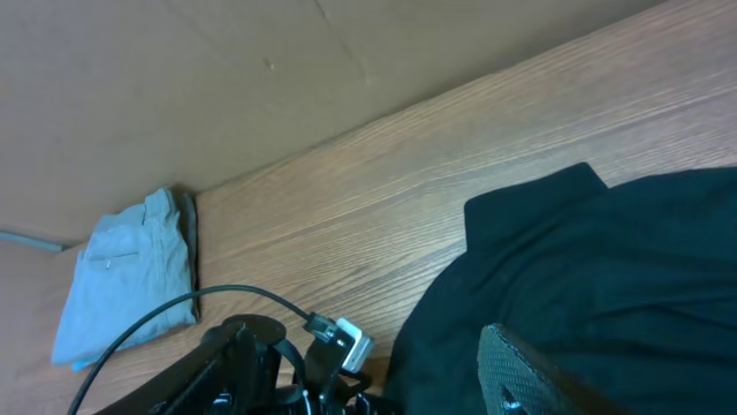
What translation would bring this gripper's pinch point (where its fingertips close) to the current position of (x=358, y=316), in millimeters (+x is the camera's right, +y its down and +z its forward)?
(-9, 121, 432)

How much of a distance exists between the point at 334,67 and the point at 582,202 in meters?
0.38

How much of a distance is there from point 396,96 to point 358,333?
398mm

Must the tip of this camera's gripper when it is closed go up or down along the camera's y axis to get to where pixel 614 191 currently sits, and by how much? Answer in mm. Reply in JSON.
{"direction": "up", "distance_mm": 51}

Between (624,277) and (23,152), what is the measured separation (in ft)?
2.80

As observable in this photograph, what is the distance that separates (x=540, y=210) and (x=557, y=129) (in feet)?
0.41

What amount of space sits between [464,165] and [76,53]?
20.44 inches

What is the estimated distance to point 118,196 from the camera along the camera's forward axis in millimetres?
738

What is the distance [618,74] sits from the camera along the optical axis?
19.91 inches

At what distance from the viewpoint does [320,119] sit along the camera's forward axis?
2.086ft

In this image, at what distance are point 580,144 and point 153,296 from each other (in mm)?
700

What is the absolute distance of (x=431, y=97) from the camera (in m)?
0.63

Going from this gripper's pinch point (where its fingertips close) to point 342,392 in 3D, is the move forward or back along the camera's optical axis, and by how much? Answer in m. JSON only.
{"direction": "forward", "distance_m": 0.277}

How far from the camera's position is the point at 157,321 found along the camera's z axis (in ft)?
2.02

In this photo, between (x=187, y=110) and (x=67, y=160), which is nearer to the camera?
(x=187, y=110)

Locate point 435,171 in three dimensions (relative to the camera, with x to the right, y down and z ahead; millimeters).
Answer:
(107, -53, 567)

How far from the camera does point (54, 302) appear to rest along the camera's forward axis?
855 mm

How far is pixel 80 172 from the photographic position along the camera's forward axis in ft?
2.14

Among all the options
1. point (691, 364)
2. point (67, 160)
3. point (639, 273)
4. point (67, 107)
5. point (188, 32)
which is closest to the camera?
point (691, 364)

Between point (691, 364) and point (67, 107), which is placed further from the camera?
point (67, 107)

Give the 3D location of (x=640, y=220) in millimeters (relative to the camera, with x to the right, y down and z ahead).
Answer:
(307, 17, 413)

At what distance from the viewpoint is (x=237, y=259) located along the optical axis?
66.6 centimetres

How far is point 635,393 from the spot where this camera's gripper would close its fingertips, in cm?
39.1

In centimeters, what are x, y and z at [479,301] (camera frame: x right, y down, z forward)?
(13.9, 11.6, 45.4)

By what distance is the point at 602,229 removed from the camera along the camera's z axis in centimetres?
42.5

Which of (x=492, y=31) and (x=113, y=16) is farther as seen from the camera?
(x=492, y=31)

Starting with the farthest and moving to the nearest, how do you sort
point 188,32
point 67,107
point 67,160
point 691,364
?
point 67,160
point 67,107
point 188,32
point 691,364
